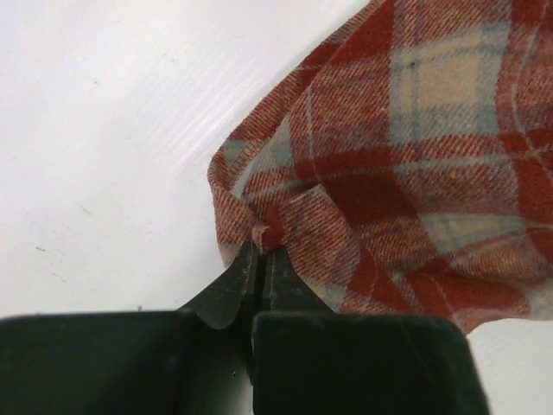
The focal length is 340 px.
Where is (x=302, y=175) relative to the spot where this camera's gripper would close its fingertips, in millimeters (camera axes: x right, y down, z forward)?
(19, -37, 41)

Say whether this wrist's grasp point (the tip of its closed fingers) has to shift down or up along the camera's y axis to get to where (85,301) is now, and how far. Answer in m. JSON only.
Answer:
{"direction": "down", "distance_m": 0.054}

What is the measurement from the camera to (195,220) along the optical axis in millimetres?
240

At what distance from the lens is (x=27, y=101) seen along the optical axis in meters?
0.24

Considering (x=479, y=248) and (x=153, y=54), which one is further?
(x=153, y=54)

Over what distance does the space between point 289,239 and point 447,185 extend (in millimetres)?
88

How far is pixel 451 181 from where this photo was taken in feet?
0.56

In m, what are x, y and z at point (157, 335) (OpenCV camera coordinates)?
(-0.012, 0.012, 0.032)

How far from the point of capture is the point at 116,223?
0.820ft

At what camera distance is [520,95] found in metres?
0.17

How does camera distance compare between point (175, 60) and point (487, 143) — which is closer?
point (487, 143)

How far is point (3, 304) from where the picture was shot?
280mm

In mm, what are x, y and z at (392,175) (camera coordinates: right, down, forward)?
(61, -19, 180)

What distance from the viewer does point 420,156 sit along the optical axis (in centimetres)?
17.2

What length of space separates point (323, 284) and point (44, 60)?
9.73 inches

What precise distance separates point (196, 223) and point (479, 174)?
17.6 centimetres

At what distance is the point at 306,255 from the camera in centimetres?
15.4

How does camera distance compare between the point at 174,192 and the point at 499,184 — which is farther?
the point at 174,192

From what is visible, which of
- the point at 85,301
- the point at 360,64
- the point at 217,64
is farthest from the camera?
the point at 85,301

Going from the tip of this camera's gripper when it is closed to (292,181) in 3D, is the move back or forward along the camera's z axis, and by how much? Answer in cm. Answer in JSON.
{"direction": "forward", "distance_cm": 4.2}

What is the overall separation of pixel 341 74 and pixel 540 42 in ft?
0.32

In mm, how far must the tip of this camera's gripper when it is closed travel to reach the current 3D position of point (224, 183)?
70

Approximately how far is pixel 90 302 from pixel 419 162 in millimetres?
259

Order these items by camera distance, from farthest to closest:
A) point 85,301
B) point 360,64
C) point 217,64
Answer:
point 85,301 → point 217,64 → point 360,64

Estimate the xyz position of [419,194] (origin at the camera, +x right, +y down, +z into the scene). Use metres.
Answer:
(0.075, -0.010, 0.180)

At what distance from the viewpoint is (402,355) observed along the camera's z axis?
0.102 feet

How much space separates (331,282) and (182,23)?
187 mm
